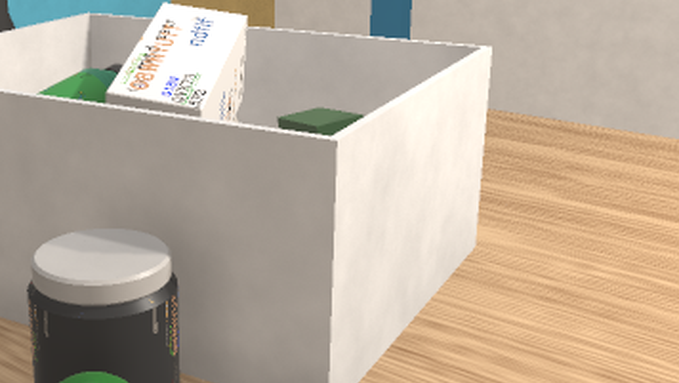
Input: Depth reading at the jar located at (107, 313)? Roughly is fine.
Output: 50 cm.
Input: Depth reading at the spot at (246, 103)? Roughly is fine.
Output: 87 cm.
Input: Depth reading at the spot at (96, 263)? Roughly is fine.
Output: 51 cm.
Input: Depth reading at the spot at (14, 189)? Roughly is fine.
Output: 62 cm.
